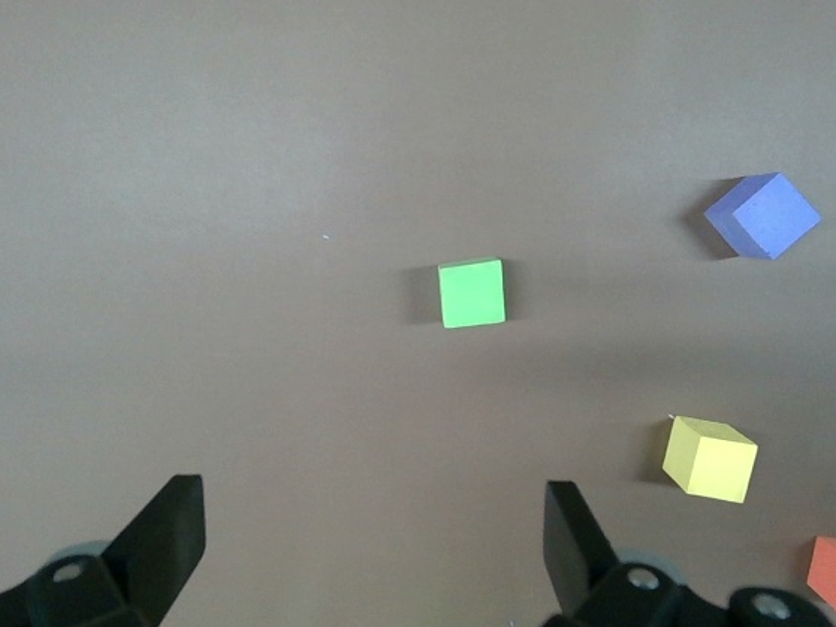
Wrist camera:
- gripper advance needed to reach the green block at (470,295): 400 mm
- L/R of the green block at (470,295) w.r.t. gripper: right
